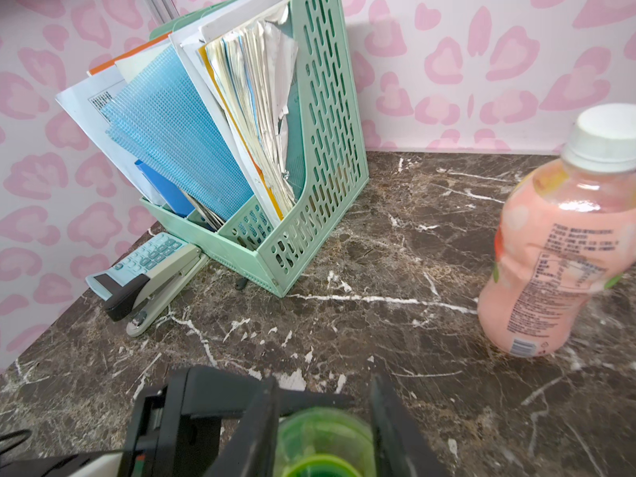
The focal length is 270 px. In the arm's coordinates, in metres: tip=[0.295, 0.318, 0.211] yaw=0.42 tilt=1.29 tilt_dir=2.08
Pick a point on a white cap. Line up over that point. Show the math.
White cap: pixel (613, 136)
Going straight down, the gripper lands at: (339, 411)
Gap right in the picture ≈ 0.138 m
Gap up in the picture ≈ 0.084 m
Picture right, in the arm's axes = (cos(yaw), sin(yaw)) = (cos(0.42), sin(0.42)) = (0.913, 0.408)
Picture up, in the arm's axes = (-sin(yaw), cos(yaw)) = (-0.408, 0.913)
Move = gap right * picture right + gap up * picture up = 0.138 * (0.913, 0.408) + 0.084 * (-0.408, 0.913) = (0.092, 0.133) m
Goal = tip + move = (0.295, 0.318) + (0.092, 0.133) = (0.387, 0.451) m
Length of the move = sqrt(0.092^2 + 0.133^2) = 0.162 m
Already lined up (within 0.02 m)? 0.162 >= 0.02, so no
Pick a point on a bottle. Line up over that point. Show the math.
Bottle: pixel (576, 229)
Going straight down, the gripper lands at: (339, 411)
Gap right in the picture ≈ 0.131 m
Gap up in the picture ≈ 0.074 m
Picture right, in the arm's axes = (cos(yaw), sin(yaw)) = (cos(0.42), sin(0.42)) = (0.913, 0.408)
Picture up, in the arm's axes = (-sin(yaw), cos(yaw)) = (-0.408, 0.913)
Move = gap right * picture right + gap up * picture up = 0.131 * (0.913, 0.408) + 0.074 * (-0.408, 0.913) = (0.089, 0.121) m
Goal = tip + move = (0.295, 0.318) + (0.089, 0.121) = (0.384, 0.439) m
Length of the move = sqrt(0.089^2 + 0.121^2) = 0.150 m
Already lined up (within 0.02 m)? 0.150 >= 0.02, so no
